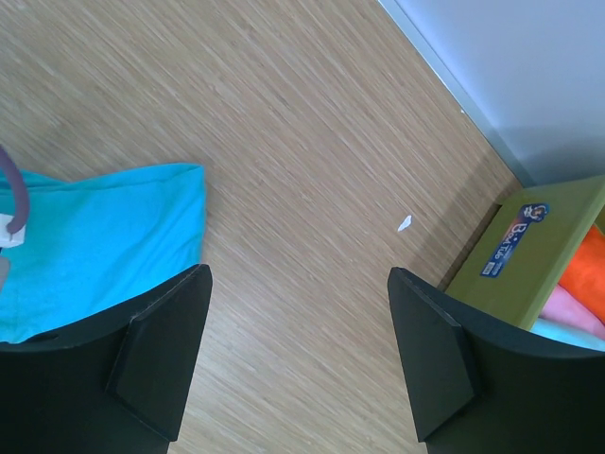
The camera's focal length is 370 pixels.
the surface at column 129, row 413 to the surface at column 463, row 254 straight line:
0.534m
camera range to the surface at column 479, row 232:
0.550m
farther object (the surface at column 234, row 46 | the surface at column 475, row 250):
the surface at column 475, row 250
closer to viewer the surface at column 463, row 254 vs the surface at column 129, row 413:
the surface at column 129, row 413
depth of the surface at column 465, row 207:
0.540m
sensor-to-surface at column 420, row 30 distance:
0.522m
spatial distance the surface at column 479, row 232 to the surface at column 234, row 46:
0.422m
